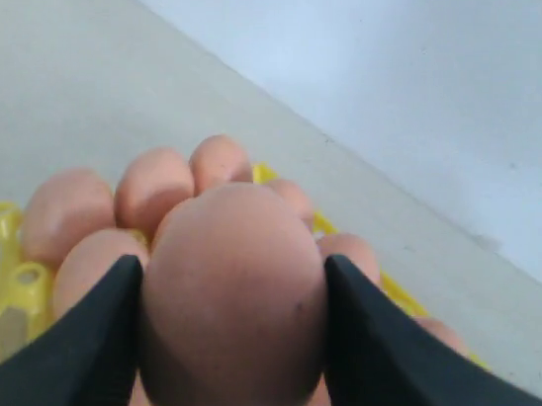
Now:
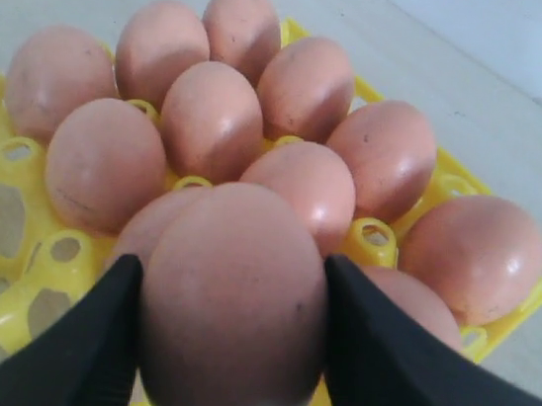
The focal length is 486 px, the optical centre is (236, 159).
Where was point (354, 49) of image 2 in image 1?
[318, 189]
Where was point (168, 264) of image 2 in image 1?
moved
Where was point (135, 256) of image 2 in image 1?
on the gripper
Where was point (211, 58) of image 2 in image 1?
[195, 196]
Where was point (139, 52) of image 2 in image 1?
[136, 191]
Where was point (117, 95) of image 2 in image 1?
[115, 227]
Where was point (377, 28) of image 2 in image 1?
[336, 171]
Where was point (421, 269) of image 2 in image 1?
hidden
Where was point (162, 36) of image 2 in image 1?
[156, 178]
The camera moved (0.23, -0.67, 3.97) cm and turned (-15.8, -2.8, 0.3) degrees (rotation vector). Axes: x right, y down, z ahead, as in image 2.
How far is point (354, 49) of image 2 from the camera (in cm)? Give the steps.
Match in image 1: (318, 189)
Lens distortion: small
Corrected for the turn = (318, 189) rotated by (15.8, 2.8, -0.3) degrees = (345, 52)
Parallax in x = 345 − 354 = -9 px, too small to triangulate
Depth by eye ≈ 34.8 cm
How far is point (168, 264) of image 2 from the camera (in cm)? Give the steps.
Match in image 1: it moved, so can't triangulate
Depth by eye ≈ 9.8 cm
